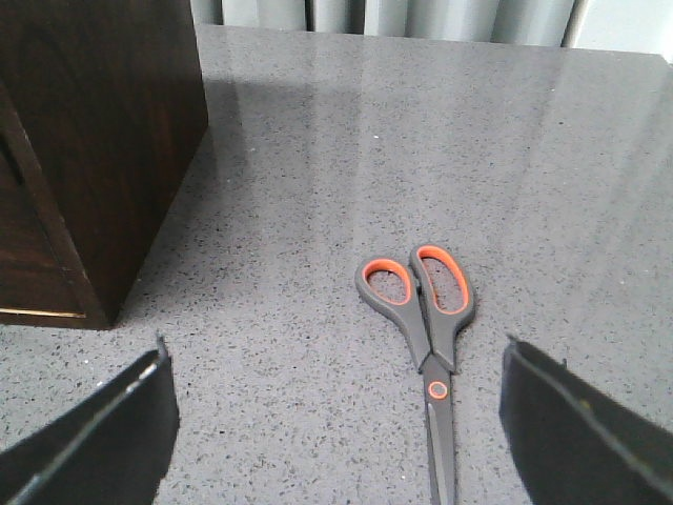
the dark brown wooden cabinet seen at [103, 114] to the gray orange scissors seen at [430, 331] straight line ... 23 cm.
